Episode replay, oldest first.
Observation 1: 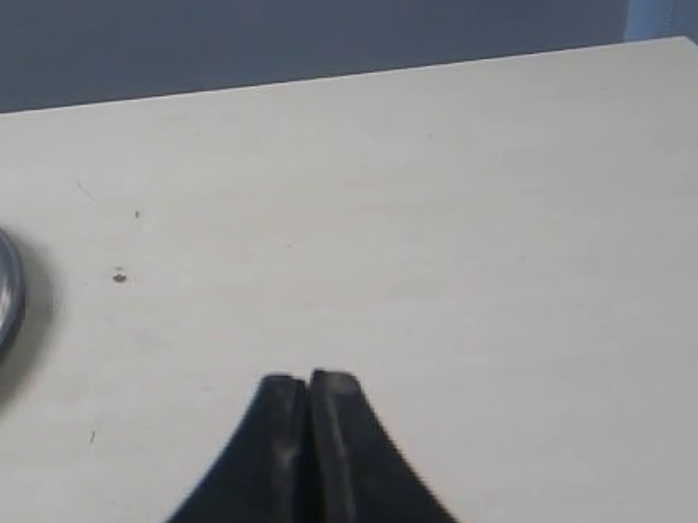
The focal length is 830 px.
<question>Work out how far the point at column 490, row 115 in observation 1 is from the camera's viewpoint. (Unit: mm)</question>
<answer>565 mm</answer>
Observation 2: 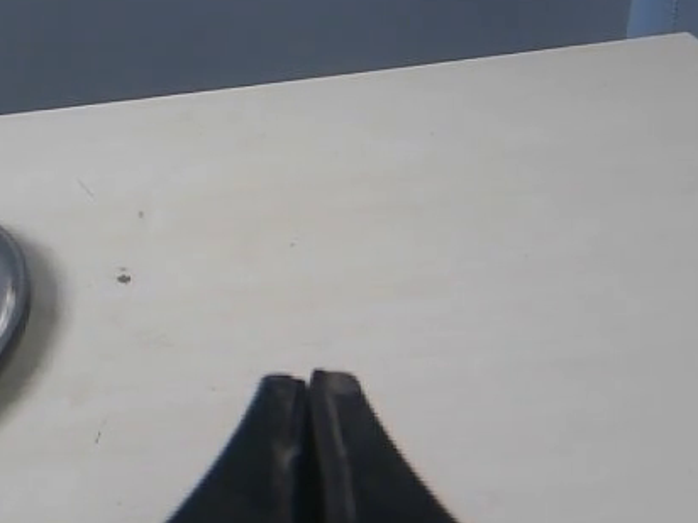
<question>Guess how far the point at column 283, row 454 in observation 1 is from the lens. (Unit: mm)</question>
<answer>93 mm</answer>
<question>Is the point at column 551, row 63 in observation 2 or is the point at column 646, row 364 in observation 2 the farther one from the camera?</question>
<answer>the point at column 551, row 63 in observation 2</answer>
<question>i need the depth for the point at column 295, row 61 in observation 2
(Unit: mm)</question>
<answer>815 mm</answer>
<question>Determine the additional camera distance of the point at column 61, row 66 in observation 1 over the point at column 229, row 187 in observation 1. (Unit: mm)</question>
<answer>277 mm</answer>
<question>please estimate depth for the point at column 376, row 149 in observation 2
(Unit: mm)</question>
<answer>542 mm</answer>
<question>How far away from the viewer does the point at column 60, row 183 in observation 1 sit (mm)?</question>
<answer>544 mm</answer>
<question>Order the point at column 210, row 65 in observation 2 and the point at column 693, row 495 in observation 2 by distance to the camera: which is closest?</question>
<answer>the point at column 693, row 495 in observation 2</answer>
